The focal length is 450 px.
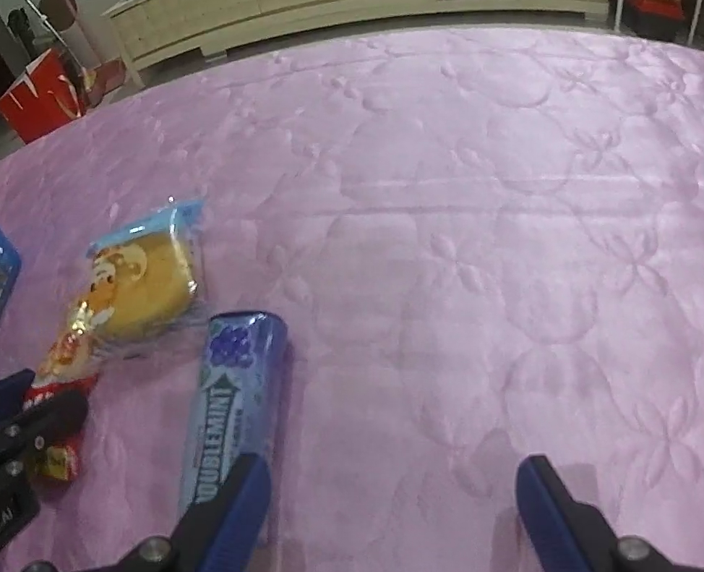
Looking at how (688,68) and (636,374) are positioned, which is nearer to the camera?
(636,374)

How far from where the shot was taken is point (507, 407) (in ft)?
0.434

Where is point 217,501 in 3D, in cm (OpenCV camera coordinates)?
(-3.1, 4.7, 8.7)

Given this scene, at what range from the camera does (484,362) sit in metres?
0.143

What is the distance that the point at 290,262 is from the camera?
0.188m

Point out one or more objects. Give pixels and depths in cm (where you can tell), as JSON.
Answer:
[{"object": "purple gum tube", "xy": [235, 404], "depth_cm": 13.4}, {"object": "red box", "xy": [37, 100]}, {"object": "pink cloth", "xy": [535, 216], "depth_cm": 17.4}, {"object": "packet", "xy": [66, 353], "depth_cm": 17.1}, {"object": "wrapped round bun", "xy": [152, 281], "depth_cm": 17.5}]

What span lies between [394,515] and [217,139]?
0.236 metres

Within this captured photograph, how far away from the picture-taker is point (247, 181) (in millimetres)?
227

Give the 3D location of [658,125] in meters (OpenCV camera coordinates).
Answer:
(0.167, -0.098, 0.194)

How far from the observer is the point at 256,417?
132mm

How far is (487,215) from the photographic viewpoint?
179 mm

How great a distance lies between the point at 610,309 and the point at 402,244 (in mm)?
86

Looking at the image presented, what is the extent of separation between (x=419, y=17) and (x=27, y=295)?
1.417 m

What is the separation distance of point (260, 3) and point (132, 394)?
4.769 feet

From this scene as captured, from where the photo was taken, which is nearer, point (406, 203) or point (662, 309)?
point (662, 309)

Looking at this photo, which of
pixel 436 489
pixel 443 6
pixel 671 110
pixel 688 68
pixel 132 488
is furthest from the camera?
pixel 443 6

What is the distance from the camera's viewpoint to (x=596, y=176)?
0.592ft

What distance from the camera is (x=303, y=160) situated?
0.226m
